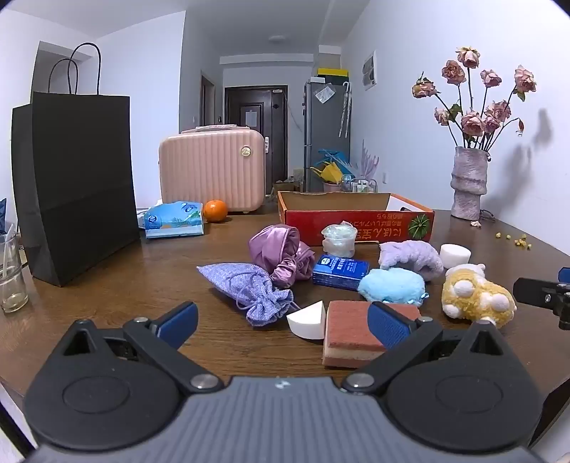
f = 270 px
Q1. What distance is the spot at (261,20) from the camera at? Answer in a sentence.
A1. The camera sees the spot at (261,20) at a depth of 260.2 cm.

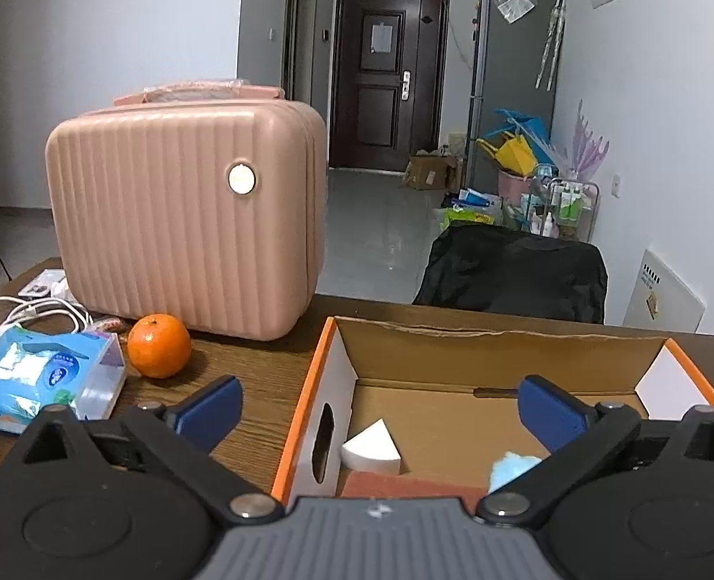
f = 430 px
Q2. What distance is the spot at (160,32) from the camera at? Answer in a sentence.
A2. The camera sees the spot at (160,32) at a depth of 221.2 cm.

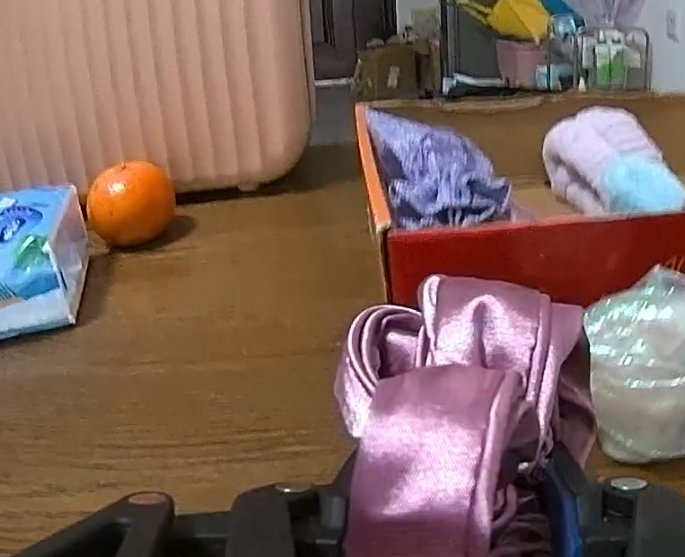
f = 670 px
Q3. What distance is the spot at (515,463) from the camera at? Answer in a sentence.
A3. The camera sees the spot at (515,463) at a depth of 11.9 cm.

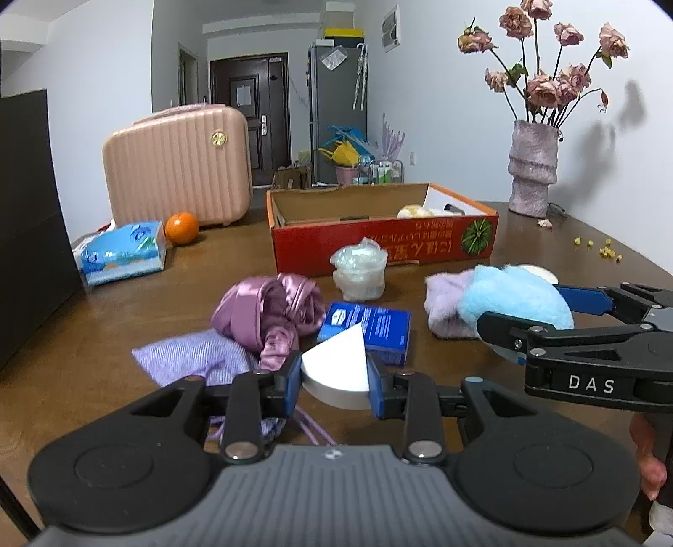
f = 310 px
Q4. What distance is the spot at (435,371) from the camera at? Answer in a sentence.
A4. The camera sees the spot at (435,371) at a depth of 24.7 cm.

